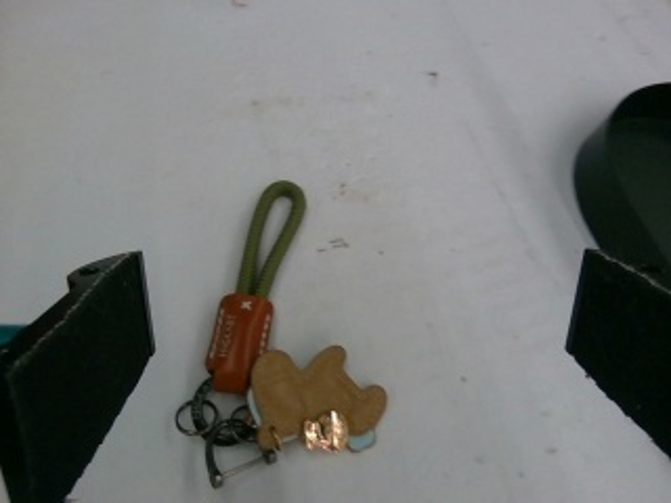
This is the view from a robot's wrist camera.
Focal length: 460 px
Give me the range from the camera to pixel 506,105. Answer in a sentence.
Judging by eye, pixel 506,105 is 29.5 cm from the camera.
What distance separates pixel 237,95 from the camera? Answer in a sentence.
Along the camera's viewing axis, pixel 237,95 is 25.8 cm out.
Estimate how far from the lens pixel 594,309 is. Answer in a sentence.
The camera is separated from pixel 594,309 by 9.0 cm.
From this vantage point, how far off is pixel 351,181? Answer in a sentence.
From where the picture was taken, pixel 351,181 is about 24.3 cm away.
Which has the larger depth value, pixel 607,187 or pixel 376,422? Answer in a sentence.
Out of pixel 607,187 and pixel 376,422, the one further from the camera is pixel 607,187.
